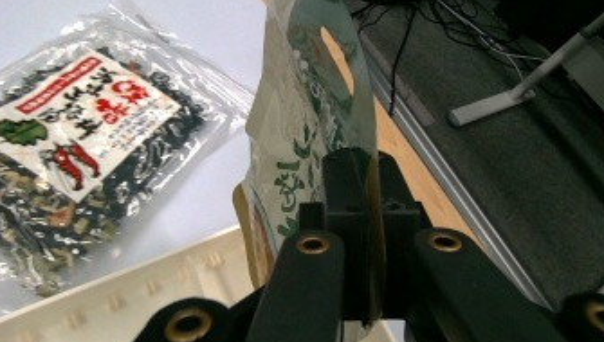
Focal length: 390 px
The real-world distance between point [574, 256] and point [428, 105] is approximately seventy-four centimetres.
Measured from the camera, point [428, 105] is one hundred forty-eight centimetres away.
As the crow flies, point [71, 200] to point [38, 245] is four centimetres.
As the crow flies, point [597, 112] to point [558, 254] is eighty-four centimetres.
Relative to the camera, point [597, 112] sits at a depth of one hundred seventy-two centimetres.
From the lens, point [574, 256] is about one hundred thirty-four centimetres away.
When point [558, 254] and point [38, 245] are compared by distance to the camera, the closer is point [38, 245].
